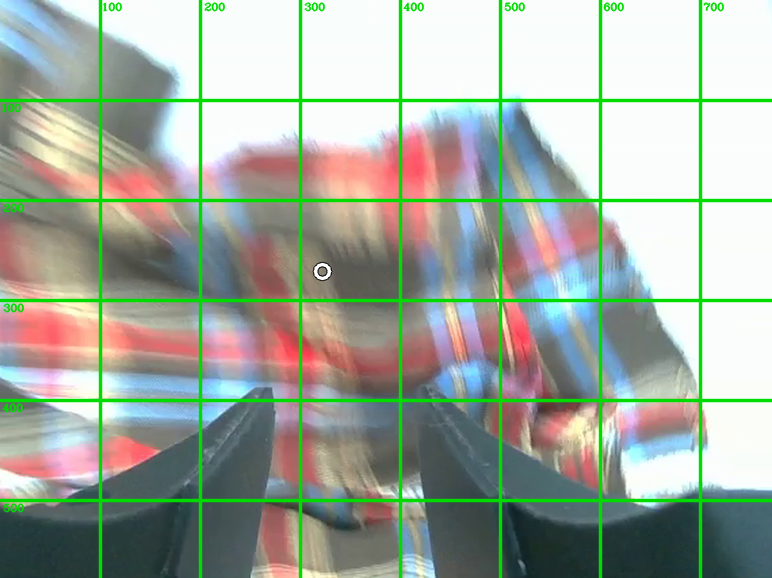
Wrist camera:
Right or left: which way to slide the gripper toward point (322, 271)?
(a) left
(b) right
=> (a)
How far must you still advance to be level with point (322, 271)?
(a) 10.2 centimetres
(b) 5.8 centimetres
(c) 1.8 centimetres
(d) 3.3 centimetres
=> (a)
